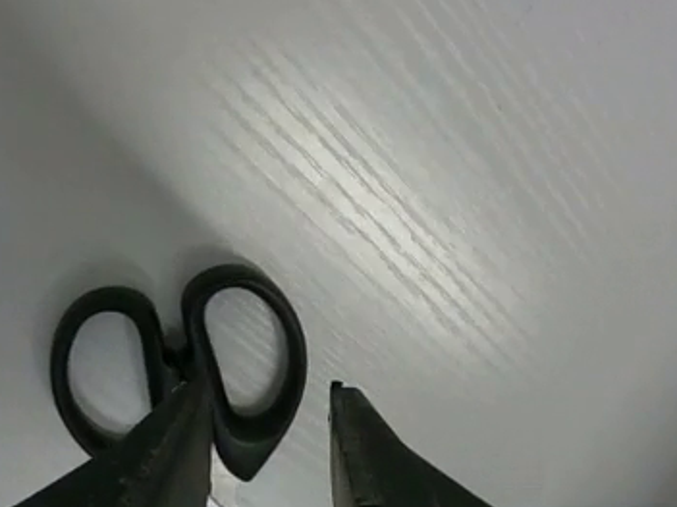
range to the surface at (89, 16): 166 millimetres
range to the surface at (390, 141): 194 millimetres
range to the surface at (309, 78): 183 millimetres
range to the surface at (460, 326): 215 millimetres
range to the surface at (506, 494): 238 millimetres
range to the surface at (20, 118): 168 millimetres
